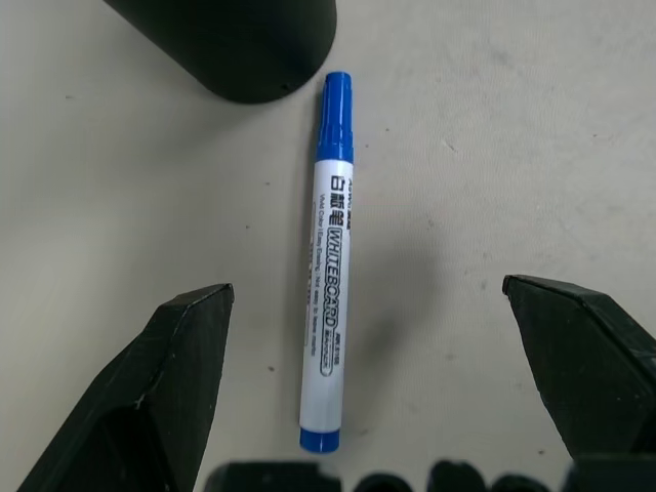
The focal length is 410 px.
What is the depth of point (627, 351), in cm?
6.4
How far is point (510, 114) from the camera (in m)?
0.133
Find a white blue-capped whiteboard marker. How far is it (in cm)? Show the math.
Position in the image: (330, 260)
Endpoints: (318, 453), (340, 71)
Size in the image = √((340 - 318)² + (453 - 71)²) = 383 px
True size ≈ 12.6 cm
Depth = focal length × true size / size in the image = 410 × 12.6 / 383 = 13.5 cm
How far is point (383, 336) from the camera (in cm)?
13.3
